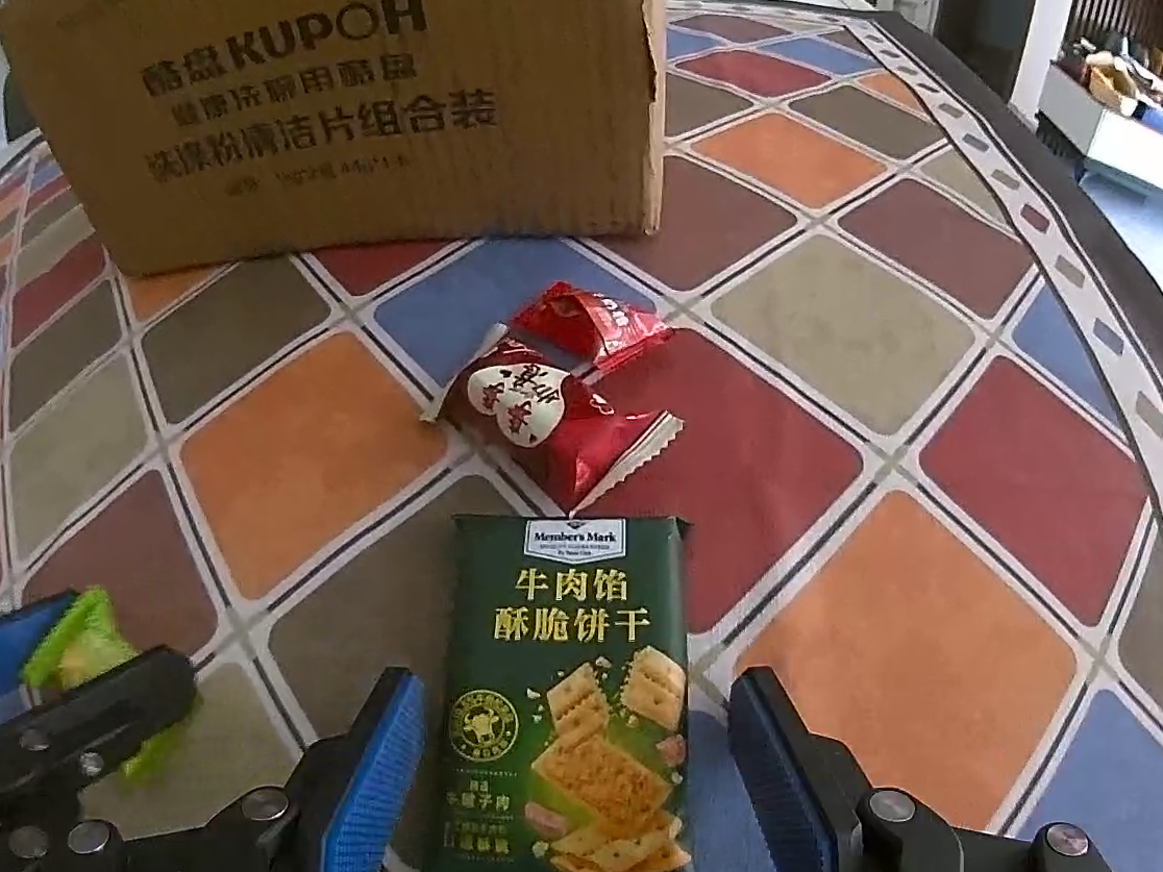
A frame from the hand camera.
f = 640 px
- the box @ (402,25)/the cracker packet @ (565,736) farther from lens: box
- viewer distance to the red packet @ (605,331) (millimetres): 160
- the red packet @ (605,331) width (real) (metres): 0.02
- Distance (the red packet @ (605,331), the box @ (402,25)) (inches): 4
